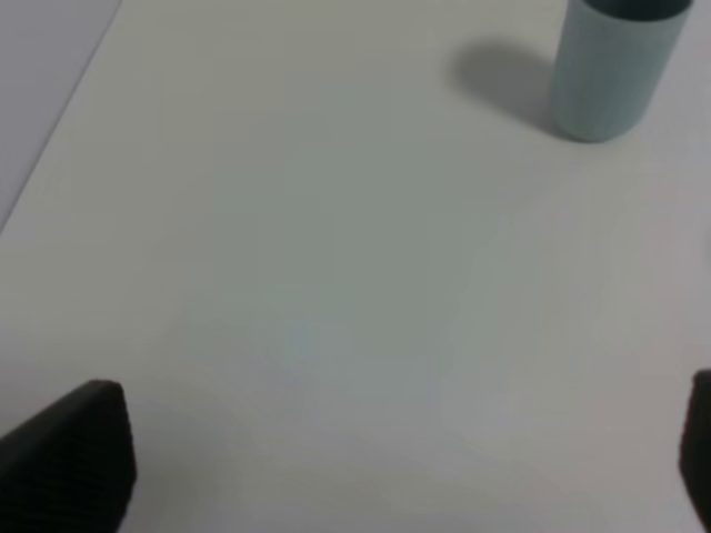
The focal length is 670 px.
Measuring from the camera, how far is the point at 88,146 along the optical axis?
457 mm

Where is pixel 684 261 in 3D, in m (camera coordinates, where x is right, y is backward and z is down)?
(0.181, -0.374, -0.001)

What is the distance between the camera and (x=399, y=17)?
522 millimetres

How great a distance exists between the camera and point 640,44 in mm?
356

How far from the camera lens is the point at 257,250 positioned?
0.396 metres

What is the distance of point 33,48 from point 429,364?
0.335 m

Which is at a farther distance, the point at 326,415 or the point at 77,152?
the point at 77,152

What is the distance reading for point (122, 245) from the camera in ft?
1.324

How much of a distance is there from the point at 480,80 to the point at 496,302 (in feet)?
0.601

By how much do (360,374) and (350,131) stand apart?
0.181 m

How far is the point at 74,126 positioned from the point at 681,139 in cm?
40.0

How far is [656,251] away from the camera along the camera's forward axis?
379 mm

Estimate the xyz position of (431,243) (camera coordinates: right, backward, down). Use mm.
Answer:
(45, -391, -11)

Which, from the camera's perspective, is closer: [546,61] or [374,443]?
[374,443]

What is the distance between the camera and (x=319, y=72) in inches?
19.25

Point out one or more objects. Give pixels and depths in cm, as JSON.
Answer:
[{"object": "teal cup", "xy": [611, 67], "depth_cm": 37.2}]

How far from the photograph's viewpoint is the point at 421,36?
1.661 feet
